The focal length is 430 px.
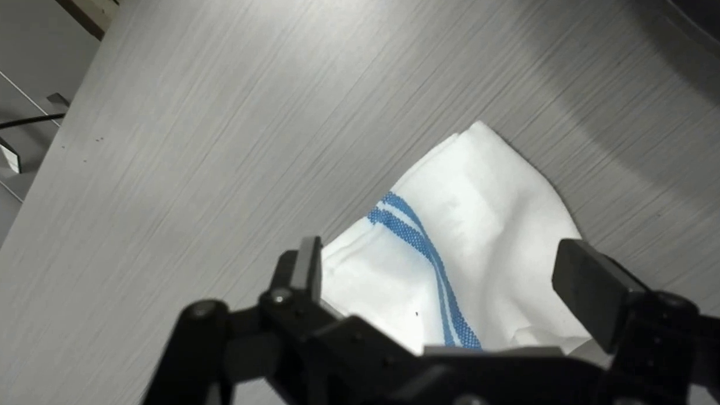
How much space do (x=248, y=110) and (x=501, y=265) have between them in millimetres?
192

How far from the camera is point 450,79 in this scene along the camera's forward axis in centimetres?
25.2

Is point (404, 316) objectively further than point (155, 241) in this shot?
No

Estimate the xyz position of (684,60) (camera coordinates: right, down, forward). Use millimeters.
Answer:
(166, -73, 221)

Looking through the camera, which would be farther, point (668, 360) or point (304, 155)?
point (304, 155)

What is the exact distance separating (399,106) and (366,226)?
0.256ft

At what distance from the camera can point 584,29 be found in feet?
0.749

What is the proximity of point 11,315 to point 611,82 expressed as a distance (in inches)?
21.02

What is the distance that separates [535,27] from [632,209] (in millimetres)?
118

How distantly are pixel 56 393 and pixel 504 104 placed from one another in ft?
1.628

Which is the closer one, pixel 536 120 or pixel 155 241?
pixel 536 120

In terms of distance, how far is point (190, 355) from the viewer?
0.307ft

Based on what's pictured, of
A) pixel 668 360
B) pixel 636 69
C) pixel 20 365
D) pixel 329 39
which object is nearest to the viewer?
pixel 668 360

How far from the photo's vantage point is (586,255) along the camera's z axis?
0.465 feet

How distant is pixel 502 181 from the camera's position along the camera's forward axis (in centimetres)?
24.2

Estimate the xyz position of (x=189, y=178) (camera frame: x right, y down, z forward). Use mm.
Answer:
(-127, -18, 317)

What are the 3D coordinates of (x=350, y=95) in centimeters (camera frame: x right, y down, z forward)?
(-0.6, -6.7, 27.0)

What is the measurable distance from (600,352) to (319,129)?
230 millimetres

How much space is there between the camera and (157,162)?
319mm

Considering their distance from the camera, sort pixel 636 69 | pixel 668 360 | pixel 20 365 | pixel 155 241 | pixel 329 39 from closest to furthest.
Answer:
pixel 668 360
pixel 636 69
pixel 329 39
pixel 155 241
pixel 20 365

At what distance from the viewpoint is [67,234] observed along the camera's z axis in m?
0.362

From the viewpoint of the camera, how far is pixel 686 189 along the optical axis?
238mm

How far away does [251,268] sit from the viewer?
1.068 ft
